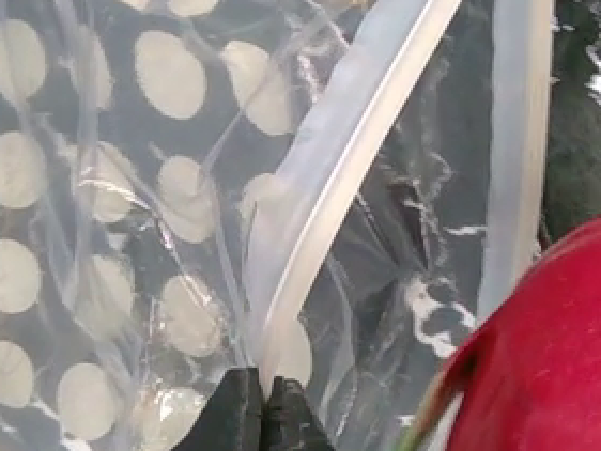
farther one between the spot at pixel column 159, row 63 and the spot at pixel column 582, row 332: the spot at pixel column 159, row 63
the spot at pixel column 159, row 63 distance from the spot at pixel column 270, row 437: 0.254 m
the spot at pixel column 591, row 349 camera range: 0.121 m
